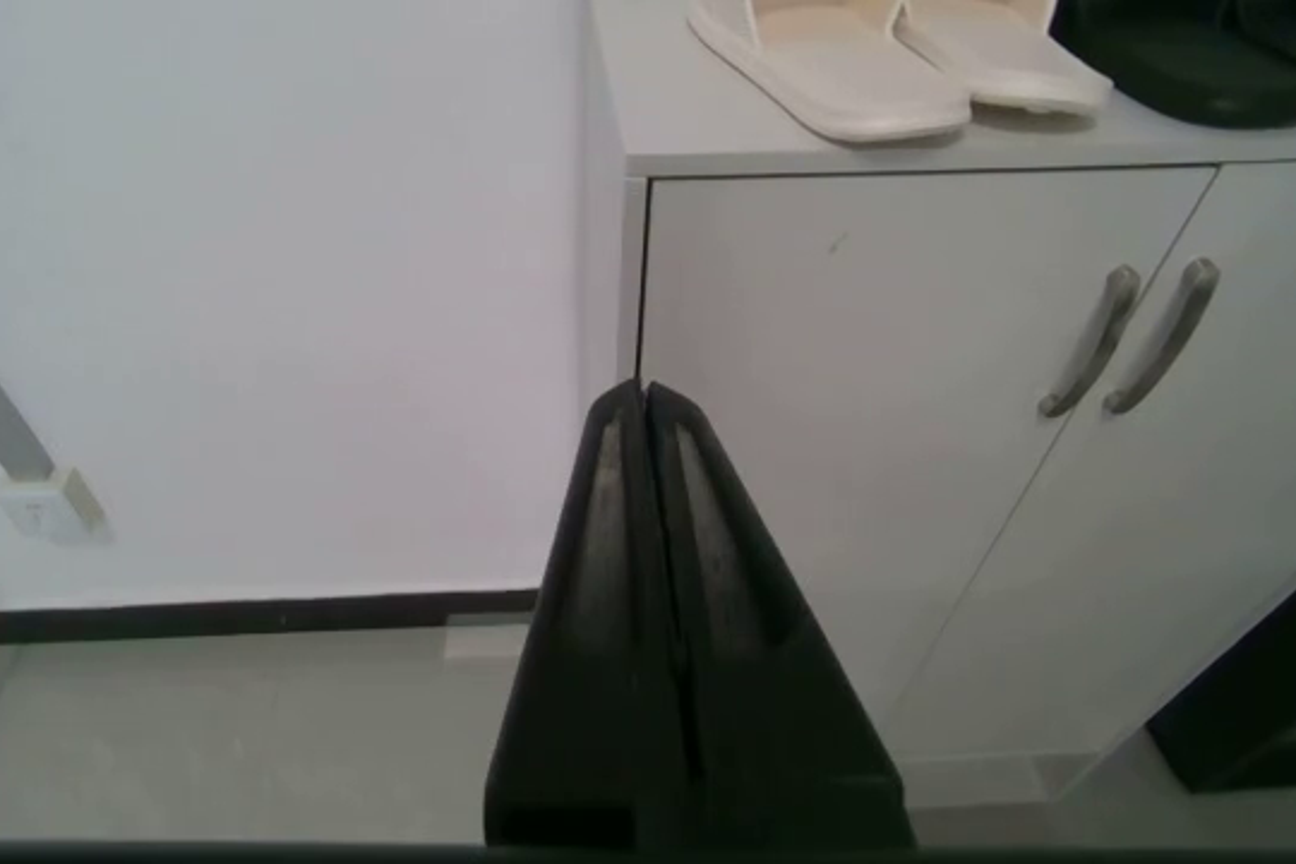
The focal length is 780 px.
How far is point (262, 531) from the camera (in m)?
0.615
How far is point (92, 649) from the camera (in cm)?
69.1
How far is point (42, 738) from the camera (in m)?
0.642
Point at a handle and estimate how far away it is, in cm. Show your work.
Position in the image: (1198, 279)
Edges: (1120, 413), (1213, 262)
Apparent size = √((1213 - 1120)² + (413 - 262)²) = 177 px
True size ≈ 6.3 cm
Distance = focal length · true size / apparent size = 780 · 6.3 / 177 = 27.8 cm
